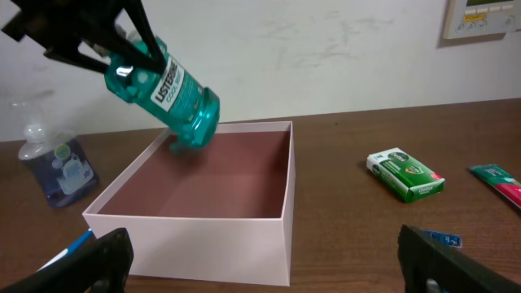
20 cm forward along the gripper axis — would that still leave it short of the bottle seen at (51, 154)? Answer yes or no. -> yes
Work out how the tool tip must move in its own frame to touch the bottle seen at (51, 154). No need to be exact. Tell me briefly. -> You'd move 31 cm left, 10 cm down and 28 cm forward.
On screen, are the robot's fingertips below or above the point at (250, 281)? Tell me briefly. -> The robot's fingertips appear above the point at (250, 281) in the picture.
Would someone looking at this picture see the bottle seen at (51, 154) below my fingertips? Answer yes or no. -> No.
